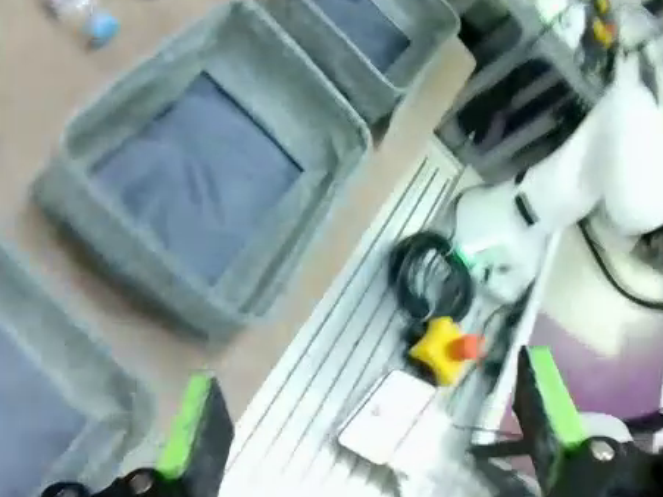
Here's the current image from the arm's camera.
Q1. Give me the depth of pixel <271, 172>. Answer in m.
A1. 0.581

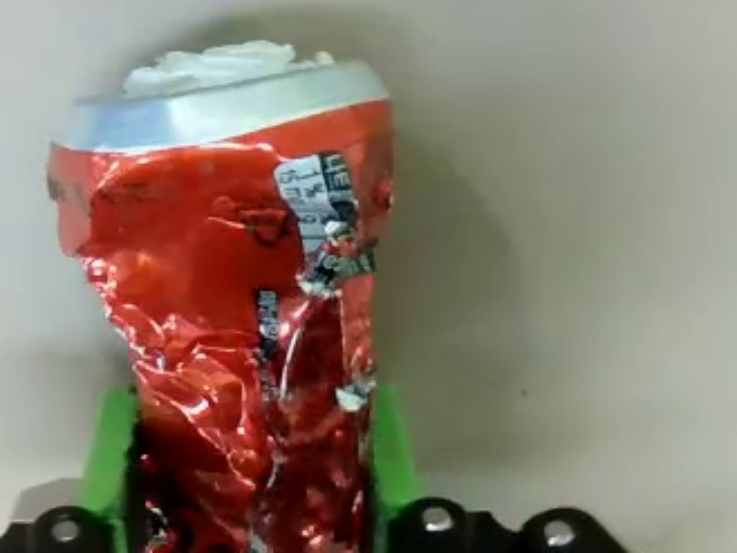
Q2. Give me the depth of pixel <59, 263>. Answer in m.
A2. 0.150

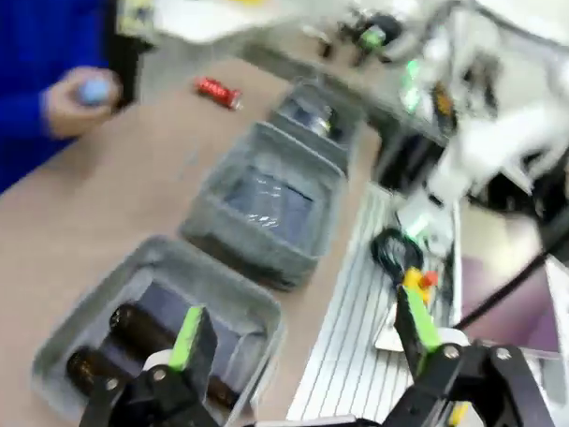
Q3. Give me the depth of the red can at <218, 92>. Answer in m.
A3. 0.853

